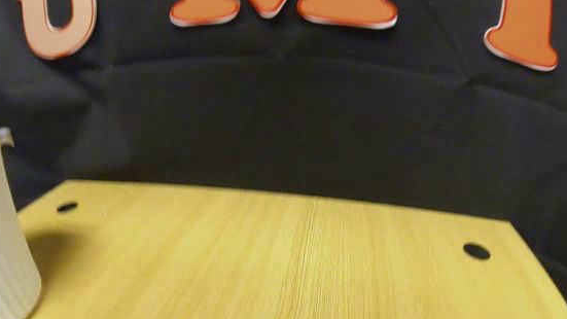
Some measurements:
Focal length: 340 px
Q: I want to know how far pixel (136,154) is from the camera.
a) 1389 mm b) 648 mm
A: b) 648 mm
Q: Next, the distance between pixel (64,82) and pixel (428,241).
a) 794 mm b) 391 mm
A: a) 794 mm
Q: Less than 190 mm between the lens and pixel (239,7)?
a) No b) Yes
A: a) No
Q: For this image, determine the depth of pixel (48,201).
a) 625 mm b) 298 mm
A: a) 625 mm
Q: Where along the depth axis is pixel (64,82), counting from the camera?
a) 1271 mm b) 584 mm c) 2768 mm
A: b) 584 mm
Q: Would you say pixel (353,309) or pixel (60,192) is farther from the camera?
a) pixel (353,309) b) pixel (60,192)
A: b) pixel (60,192)
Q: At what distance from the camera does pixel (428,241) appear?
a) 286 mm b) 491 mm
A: b) 491 mm
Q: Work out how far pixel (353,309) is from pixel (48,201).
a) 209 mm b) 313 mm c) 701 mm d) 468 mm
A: c) 701 mm
